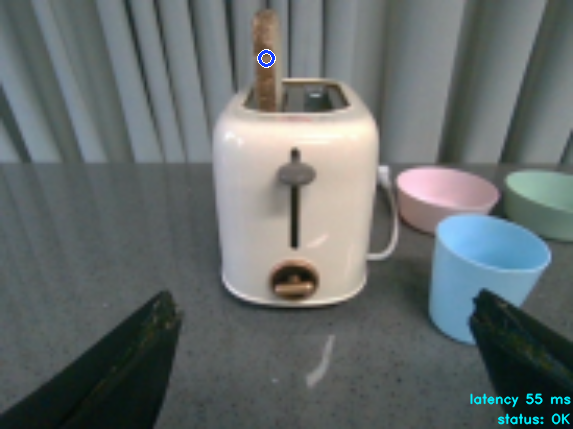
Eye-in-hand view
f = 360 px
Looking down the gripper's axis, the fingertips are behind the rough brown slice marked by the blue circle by 0.234 m.
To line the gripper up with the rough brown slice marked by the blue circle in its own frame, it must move 0.039 m up.
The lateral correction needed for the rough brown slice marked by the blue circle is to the left.
